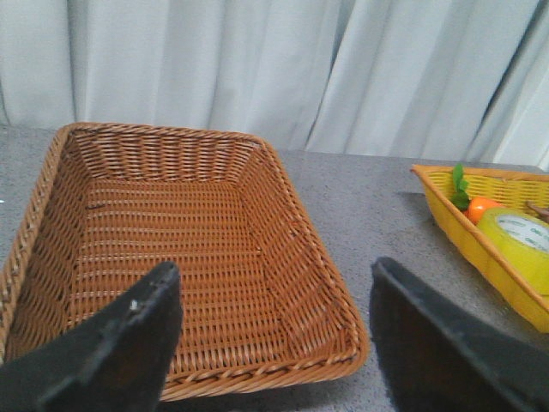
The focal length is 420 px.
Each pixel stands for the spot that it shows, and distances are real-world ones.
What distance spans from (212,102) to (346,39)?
208 millimetres

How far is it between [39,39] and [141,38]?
109mm

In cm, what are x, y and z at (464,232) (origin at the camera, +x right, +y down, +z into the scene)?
(21.9, 5.0, 49.2)

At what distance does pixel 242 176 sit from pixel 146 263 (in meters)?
0.175

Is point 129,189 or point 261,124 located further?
point 261,124

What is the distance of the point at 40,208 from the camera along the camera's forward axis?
1.100 ft

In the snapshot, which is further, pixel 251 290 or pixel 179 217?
pixel 179 217

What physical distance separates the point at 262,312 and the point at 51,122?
0.376 m

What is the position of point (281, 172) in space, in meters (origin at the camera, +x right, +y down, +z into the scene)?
(0.008, -0.018, 0.466)

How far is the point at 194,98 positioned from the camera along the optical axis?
583 millimetres

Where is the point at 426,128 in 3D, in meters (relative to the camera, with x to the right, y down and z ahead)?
(0.269, -0.107, 0.752)

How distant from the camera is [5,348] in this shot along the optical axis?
0.236m

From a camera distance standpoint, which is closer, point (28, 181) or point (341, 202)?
point (28, 181)

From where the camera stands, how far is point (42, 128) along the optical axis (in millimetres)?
551

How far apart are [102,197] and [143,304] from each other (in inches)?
15.58

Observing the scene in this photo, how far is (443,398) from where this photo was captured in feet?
0.232

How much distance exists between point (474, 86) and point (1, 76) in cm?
70.0

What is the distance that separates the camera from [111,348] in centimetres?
6.7

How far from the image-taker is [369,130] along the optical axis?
28.18 inches

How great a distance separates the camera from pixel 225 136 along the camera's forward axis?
0.508 m

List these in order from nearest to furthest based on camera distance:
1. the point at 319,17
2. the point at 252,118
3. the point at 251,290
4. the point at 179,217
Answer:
the point at 251,290
the point at 179,217
the point at 319,17
the point at 252,118

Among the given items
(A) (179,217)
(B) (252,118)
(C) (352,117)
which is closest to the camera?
(A) (179,217)

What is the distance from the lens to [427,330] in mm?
79
